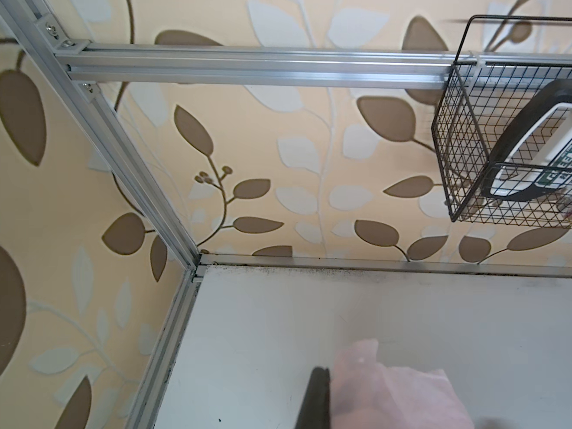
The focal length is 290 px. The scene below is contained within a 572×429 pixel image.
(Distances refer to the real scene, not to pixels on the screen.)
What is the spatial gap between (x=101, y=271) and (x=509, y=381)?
28.12 inches

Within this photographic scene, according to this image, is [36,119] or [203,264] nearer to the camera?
[36,119]

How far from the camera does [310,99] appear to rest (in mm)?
407

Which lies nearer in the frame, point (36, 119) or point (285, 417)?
point (36, 119)

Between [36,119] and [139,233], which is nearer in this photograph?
[36,119]

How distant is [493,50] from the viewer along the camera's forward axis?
314mm

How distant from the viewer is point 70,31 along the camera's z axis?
421 millimetres

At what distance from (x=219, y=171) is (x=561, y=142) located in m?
0.48

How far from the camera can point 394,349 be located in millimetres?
521

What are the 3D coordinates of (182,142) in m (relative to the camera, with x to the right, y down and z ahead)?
(-0.165, -0.111, 0.519)

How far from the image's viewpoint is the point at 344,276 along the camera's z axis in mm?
632

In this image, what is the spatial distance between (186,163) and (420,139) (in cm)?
40.0

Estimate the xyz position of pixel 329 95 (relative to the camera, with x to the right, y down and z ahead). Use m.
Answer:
(0.062, -0.153, 0.396)

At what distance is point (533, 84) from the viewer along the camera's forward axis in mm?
302

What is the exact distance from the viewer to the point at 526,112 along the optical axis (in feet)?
0.71

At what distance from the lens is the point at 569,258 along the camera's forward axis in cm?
54.9

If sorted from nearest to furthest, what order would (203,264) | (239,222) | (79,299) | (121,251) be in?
(79,299) < (121,251) < (239,222) < (203,264)

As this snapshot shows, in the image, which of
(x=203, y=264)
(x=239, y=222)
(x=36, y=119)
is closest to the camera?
(x=36, y=119)

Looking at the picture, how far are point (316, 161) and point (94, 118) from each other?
13.07 inches

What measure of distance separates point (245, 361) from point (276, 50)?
0.49 metres

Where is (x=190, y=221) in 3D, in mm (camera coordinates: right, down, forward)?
(-200, 15, 671)

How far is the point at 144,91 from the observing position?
0.47 meters

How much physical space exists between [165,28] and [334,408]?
44.2 cm
